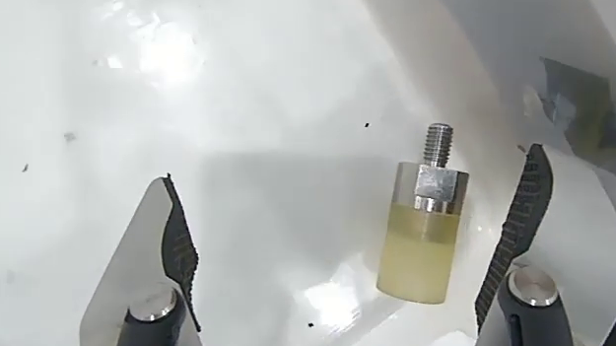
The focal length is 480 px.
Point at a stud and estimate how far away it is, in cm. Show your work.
Location: (423, 239)
Opposite edges: (408, 300), (442, 125)
Size in the image = sqrt((442 - 408)^2 + (300 - 125)^2) = 178 px
Actual size ≈ 6.1 cm
Depth = focal length * actual size / size in the image = 480 * 6.1 / 178 = 16.4 cm
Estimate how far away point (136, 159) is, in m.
0.160
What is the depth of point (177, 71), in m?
0.159
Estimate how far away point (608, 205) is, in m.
0.095
